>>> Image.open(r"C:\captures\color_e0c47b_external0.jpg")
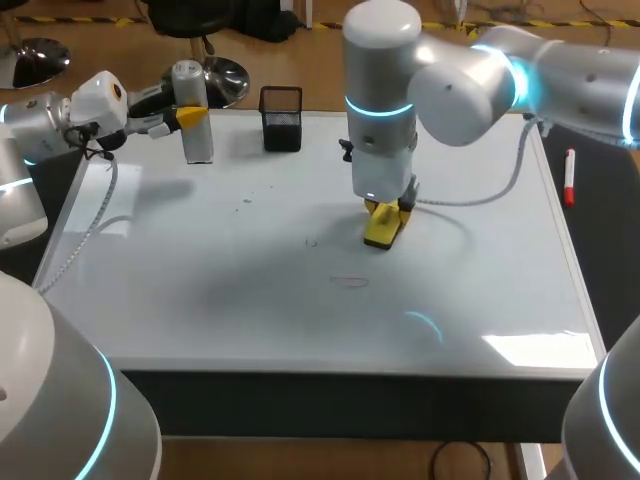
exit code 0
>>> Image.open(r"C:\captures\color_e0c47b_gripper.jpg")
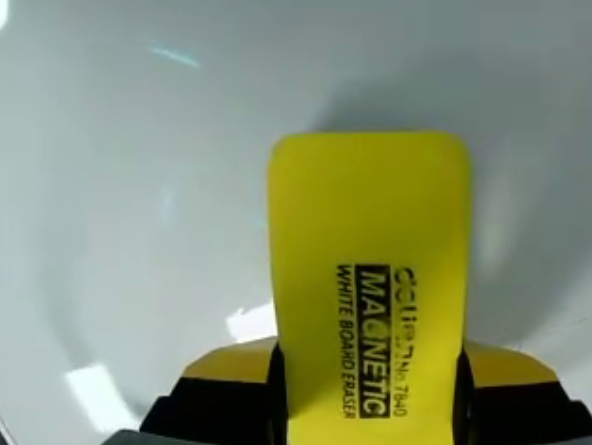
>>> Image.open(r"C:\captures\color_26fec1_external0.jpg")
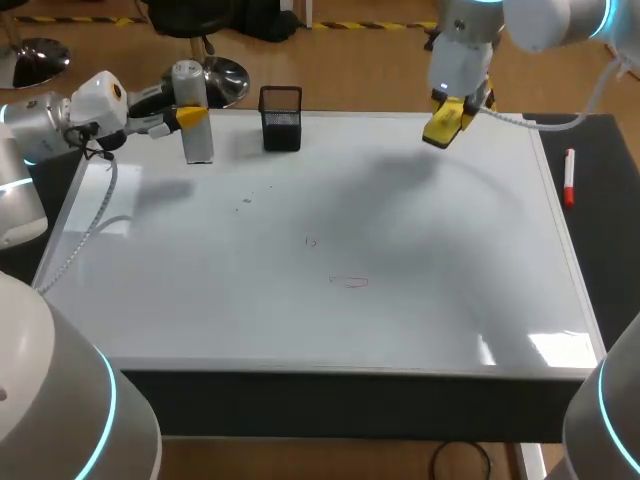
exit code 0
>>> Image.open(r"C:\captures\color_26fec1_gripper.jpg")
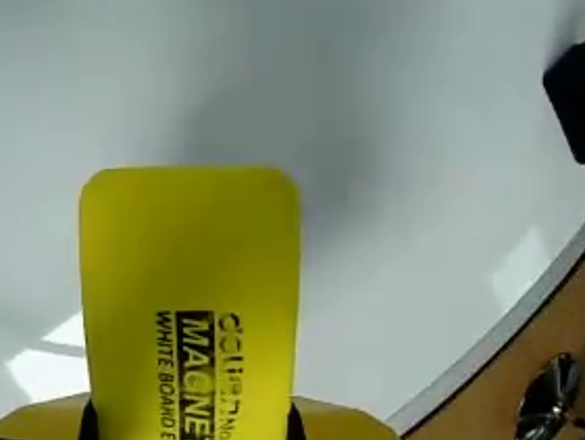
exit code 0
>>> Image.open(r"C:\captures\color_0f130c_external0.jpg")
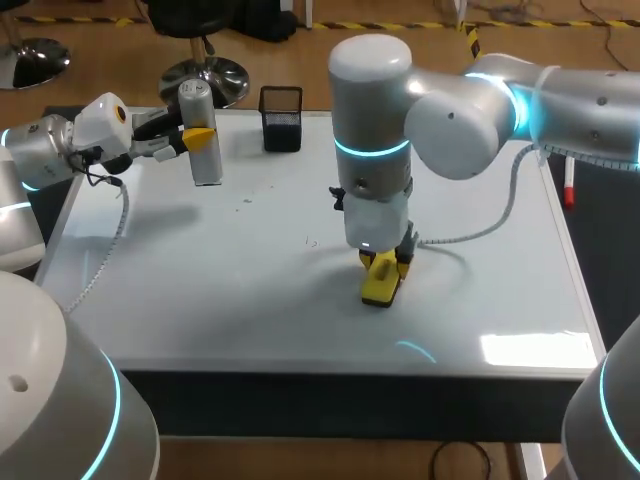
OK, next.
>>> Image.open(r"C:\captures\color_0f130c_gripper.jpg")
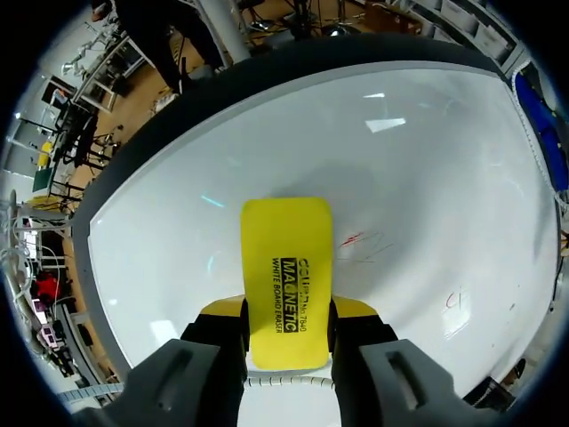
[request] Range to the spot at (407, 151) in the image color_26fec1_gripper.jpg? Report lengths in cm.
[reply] 23.0
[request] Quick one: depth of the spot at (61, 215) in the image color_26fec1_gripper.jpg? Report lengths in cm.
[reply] 18.2
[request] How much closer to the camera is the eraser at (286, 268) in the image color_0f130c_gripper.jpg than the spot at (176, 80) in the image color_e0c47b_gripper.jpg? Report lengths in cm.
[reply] 3.8
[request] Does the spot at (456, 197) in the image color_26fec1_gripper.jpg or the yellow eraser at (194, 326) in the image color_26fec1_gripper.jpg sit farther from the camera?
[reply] spot at (456, 197) in the image color_26fec1_gripper.jpg
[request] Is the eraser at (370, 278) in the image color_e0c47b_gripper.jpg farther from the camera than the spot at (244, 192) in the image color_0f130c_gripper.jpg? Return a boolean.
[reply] false
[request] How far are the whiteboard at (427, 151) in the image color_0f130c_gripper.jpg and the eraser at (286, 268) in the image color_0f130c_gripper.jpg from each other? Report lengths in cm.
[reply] 14.2
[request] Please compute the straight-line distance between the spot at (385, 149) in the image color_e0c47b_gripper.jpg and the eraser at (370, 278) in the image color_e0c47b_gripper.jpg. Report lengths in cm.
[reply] 3.1
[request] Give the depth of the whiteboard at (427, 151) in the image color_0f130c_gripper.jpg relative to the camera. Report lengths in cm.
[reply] 11.7
